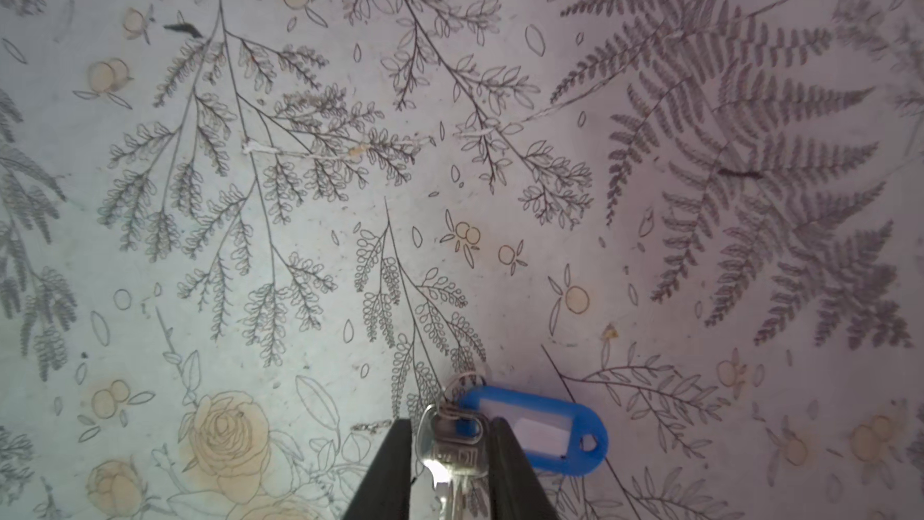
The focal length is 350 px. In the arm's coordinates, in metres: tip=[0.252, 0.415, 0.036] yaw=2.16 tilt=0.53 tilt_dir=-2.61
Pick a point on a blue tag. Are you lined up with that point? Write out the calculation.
Blue tag: at (539, 432)
Spot straight below the gripper: (444, 415)
Gap right in the image ≈ 0.031 m
Gap up in the image ≈ -0.005 m
Image right, in the arm's axes = (cos(yaw), sin(yaw)) = (cos(2.16), sin(2.16)) = (-0.556, 0.831)
Image up, in the arm's axes = (-sin(yaw), cos(yaw)) = (-0.831, -0.556)
Move = gap right × image right + gap up × image up = 0.031 × (-0.556, 0.831) + (-0.005) × (-0.831, -0.556) = (-0.013, 0.029) m
Goal = tip + move = (0.252, 0.415) + (-0.013, 0.029) = (0.239, 0.444) m
Length of the move = √((-0.013)² + 0.029²) = 0.032 m
Lined up (within 0.02 m)? 0.032 ≥ 0.02, so no
